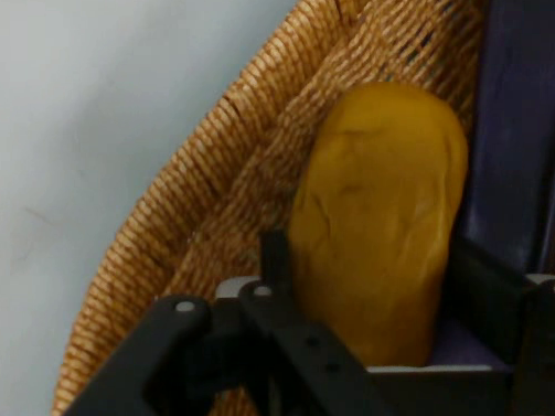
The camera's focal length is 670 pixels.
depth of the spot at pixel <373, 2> 218 millimetres
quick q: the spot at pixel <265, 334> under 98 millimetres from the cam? No
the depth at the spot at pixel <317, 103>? 222 millimetres
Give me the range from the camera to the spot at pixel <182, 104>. 255 millimetres
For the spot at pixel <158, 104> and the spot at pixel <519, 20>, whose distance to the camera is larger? The spot at pixel <158, 104>
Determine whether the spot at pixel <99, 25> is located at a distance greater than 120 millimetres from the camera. Yes
